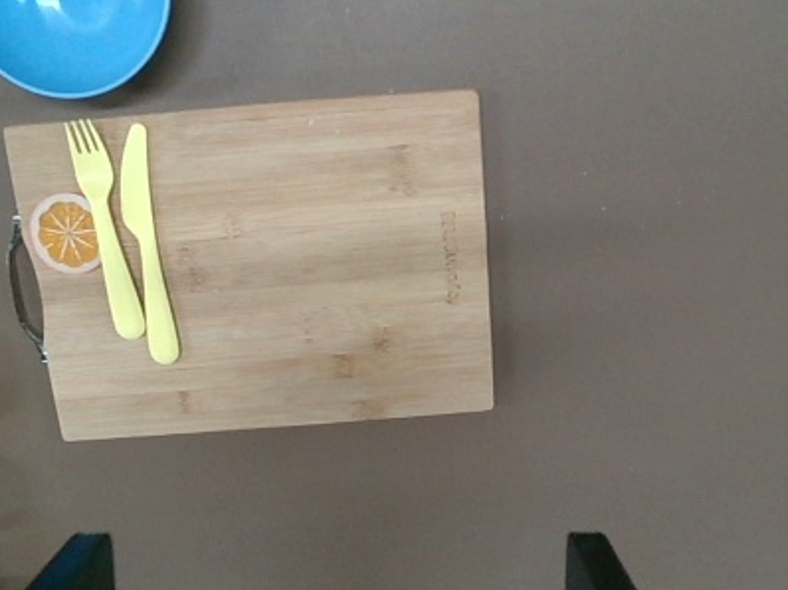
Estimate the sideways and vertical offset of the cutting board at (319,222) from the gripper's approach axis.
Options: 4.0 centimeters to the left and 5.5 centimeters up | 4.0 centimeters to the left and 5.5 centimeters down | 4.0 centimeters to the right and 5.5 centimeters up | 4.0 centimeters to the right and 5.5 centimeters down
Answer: 4.0 centimeters to the left and 5.5 centimeters up
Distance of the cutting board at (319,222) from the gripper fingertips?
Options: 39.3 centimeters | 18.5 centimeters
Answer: 39.3 centimeters
